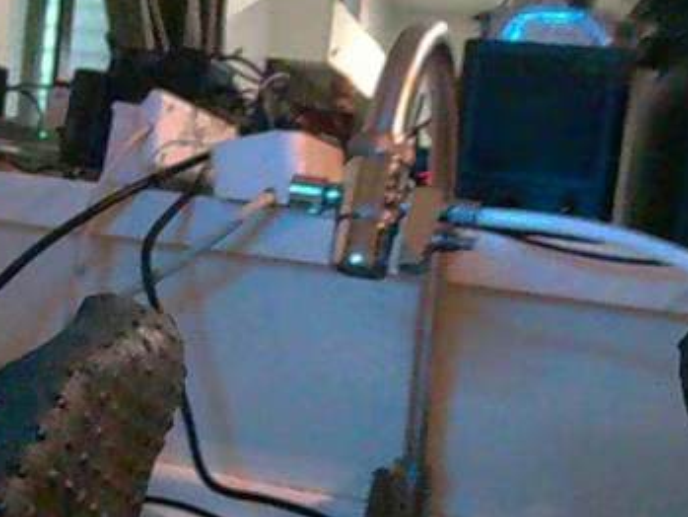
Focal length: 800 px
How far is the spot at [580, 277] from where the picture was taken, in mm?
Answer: 471
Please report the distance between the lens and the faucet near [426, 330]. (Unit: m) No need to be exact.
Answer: 0.46
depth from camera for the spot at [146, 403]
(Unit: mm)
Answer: 89
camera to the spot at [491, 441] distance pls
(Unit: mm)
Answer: 503
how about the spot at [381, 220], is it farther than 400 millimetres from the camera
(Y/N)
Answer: N.
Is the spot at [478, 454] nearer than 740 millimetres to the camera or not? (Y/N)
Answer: Y.
